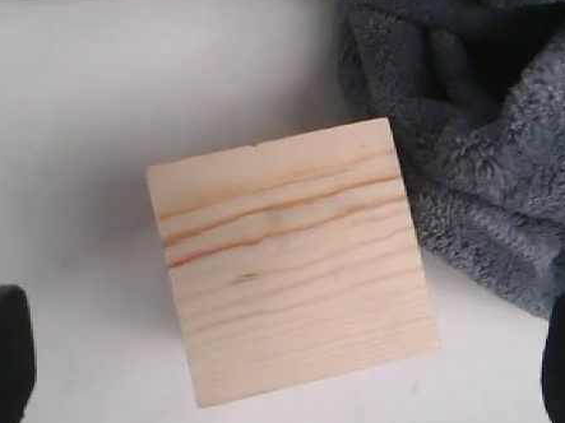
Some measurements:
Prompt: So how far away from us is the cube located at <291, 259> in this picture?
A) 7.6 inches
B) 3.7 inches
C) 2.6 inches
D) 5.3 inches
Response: A

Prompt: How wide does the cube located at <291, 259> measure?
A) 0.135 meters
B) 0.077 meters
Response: B

